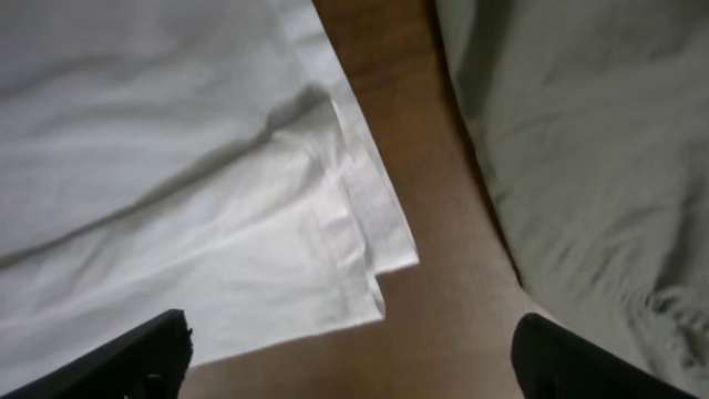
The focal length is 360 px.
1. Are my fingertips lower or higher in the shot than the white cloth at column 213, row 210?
The fingertips are lower in the shot.
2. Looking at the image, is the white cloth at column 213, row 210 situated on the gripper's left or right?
Left for the white cloth at column 213, row 210.
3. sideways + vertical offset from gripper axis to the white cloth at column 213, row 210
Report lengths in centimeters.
You'd move 8.7 centimeters left and 2.9 centimeters down.
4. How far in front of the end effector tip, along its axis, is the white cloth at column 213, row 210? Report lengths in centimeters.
Estimated 13.0 centimeters.
